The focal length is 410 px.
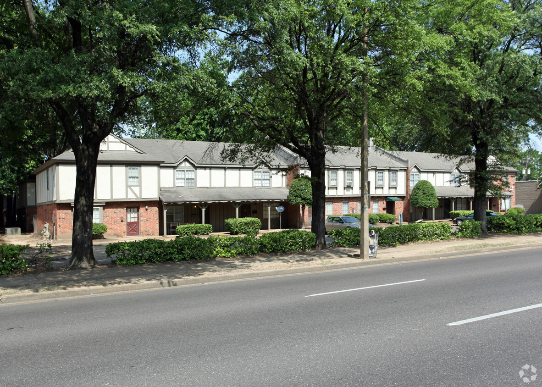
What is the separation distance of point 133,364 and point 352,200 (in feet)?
123

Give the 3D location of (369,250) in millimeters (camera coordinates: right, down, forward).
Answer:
(3821, 2208, 15711)

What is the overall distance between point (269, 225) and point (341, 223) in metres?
8.12

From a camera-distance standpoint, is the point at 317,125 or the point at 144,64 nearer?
the point at 144,64

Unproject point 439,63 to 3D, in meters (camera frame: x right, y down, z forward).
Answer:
(6.52, -5.04, 15.69)

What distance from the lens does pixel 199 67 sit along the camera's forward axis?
12781 millimetres

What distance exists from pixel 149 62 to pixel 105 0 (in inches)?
77.4

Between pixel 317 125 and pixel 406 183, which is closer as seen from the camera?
pixel 317 125

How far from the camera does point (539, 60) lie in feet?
66.3

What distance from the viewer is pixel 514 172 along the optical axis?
51.2 meters

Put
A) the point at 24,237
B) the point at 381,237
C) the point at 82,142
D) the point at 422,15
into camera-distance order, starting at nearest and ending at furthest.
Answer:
1. the point at 82,142
2. the point at 422,15
3. the point at 381,237
4. the point at 24,237

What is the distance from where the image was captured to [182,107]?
46.8ft

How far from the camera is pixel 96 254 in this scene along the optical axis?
1842cm

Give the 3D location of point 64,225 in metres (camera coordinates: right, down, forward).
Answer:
(-14.06, 2.17, 27.72)

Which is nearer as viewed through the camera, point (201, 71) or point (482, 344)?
point (482, 344)

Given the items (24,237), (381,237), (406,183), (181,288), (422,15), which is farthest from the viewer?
(406,183)

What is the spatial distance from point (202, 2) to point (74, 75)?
425 centimetres

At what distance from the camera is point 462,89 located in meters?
16.5

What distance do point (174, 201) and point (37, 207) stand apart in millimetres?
13470

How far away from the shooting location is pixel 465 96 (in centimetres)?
2105

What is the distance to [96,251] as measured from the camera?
19859mm

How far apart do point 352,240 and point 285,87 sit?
757 cm

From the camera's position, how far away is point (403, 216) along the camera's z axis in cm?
4444
